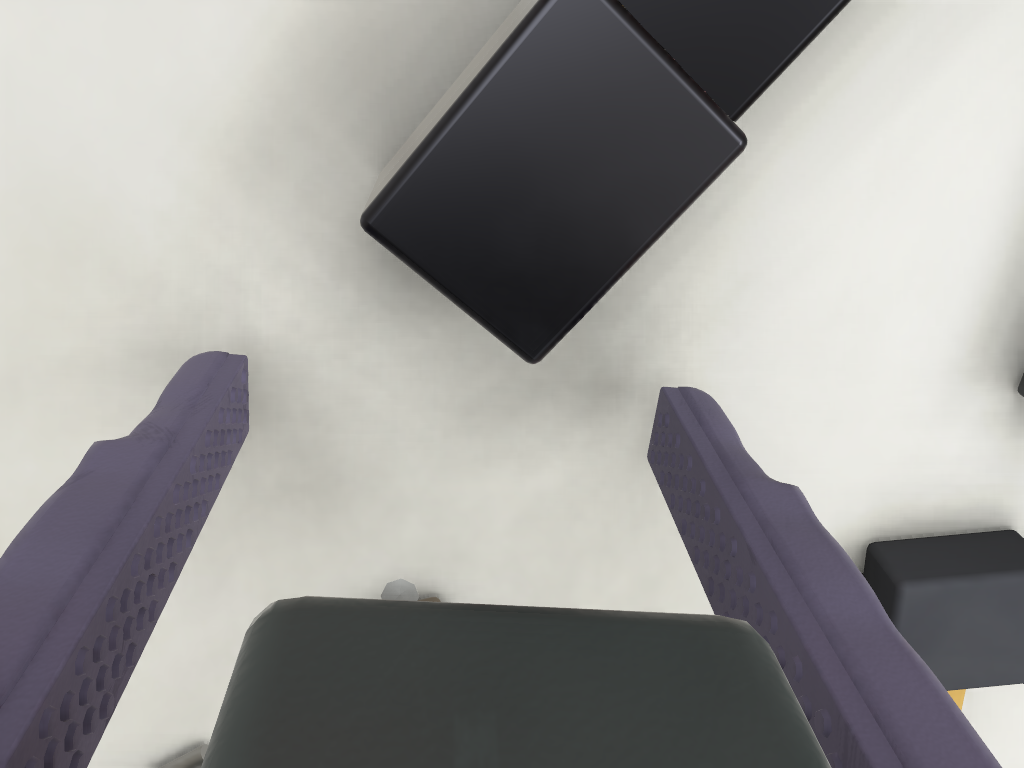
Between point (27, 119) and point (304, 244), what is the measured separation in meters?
0.054

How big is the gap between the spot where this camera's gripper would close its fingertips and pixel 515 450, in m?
0.027

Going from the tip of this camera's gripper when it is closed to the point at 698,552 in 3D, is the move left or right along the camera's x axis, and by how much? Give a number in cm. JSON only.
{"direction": "right", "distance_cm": 4.2}

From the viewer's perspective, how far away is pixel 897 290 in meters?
0.179

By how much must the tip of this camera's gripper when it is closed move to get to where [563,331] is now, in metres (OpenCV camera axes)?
(0.020, -0.013, -0.030)

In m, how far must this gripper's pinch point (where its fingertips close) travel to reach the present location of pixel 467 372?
0.015

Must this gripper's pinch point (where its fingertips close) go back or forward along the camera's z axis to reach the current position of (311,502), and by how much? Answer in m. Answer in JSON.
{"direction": "forward", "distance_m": 0.024}

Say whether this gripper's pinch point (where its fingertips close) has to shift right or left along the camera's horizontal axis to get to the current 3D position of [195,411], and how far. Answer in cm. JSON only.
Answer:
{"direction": "left", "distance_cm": 4.0}

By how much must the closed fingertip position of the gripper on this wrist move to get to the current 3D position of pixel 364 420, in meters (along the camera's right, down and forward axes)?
(-0.021, 0.003, 0.016)

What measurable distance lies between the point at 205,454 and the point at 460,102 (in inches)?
2.67

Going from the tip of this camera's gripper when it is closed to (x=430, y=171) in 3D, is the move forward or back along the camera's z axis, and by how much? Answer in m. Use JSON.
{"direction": "back", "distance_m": 0.042}

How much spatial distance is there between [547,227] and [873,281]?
0.086 m

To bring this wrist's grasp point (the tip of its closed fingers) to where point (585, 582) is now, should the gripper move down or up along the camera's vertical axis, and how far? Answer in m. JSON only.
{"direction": "down", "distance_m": 0.044}

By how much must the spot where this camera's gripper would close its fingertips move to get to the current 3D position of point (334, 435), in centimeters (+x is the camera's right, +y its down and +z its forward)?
(-2.8, 0.7, 1.8)

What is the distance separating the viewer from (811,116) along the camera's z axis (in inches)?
6.42

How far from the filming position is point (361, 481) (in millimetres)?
191

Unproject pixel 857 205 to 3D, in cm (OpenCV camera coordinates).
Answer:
(7.1, -3.6, 17.1)

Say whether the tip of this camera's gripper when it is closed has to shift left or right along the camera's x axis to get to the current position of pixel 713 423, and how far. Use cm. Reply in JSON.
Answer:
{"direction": "right", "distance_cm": 4.8}

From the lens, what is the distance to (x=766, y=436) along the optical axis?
192 millimetres

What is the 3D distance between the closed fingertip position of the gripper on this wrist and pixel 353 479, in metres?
0.038
